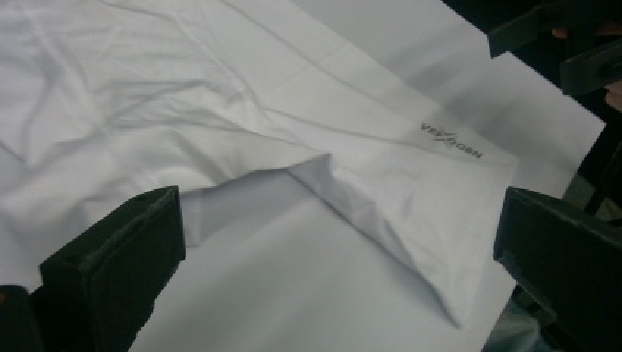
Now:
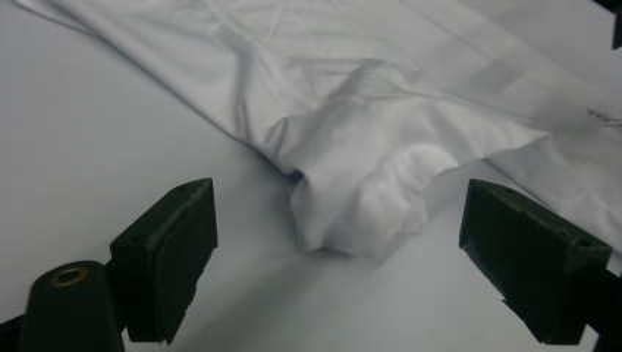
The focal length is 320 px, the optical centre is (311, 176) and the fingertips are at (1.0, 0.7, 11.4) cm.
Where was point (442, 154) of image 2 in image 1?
[195, 176]
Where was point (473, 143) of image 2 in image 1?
[222, 165]
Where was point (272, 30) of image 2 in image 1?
[101, 53]
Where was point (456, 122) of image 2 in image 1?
[203, 147]
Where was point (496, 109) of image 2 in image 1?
[323, 126]
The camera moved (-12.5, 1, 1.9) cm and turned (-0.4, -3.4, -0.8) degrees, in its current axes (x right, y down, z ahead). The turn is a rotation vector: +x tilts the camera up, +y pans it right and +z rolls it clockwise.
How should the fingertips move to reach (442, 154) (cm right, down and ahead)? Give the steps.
Match in image 1: (195, 176)
Lens distortion: small
Without the rotation = (195, 176) rotated by (0.4, 3.4, 0.8) degrees = (216, 172)
Disparity in x = 216 − 442 = -226 px
Pixels from centre = 216 − 311 = -95 px
Depth = (focal length × move right − pixels from centre × move ahead) ÷ disparity = (320 × (-12.5) − (-95) × 1.9) ÷ (-226) = (-4000 − (-180.5)) ÷ (-226) = -3819.5 ÷ (-226) = 16.9 cm
Right of the camera = (x − centre x) × depth ÷ focal length = (442 − 311) × 16.9 ÷ 320 = 6.9 cm
Down from the camera = (y − centre y) × depth ÷ focal length = (154 − 176) × 16.9 ÷ 320 = -1.2 cm
Offset = (right, down, depth) − fingertips = (6.9, -1.2, 16.9) − (1.0, 0.7, 11.4) = (5.9, -1.9, 5.5) cm
Would closing now pinch that exact spot? no
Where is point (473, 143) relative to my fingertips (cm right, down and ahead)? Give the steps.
Match in image 1: (222, 165)
Lens distortion: small
Without the rotation = (222, 165) rotated by (0.4, 3.4, 0.8) degrees = (242, 162)
Disparity in x = 242 − 473 = -231 px
Pixels from centre = 242 − 311 = -69 px
Depth = (focal length × move right − pixels from centre × move ahead) ÷ disparity = (320 × (-12.5) − (-69) × 1.9) ÷ (-231) = (-4000 − (-131.1)) ÷ (-231) = -3868.9 ÷ (-231) = 16.7 cm
Right of the camera = (x − centre x) × depth ÷ focal length = (473 − 311) × 16.7 ÷ 320 = 8.5 cm
Down from the camera = (y − centre y) × depth ÷ focal length = (143 − 176) × 16.7 ÷ 320 = -1.7 cm
Offset = (right, down, depth) − fingertips = (8.5, -1.7, 16.7) − (1.0, 0.7, 11.4) = (7.5, -2.4, 5.3) cm
Would closing now pinch that exact spot? no
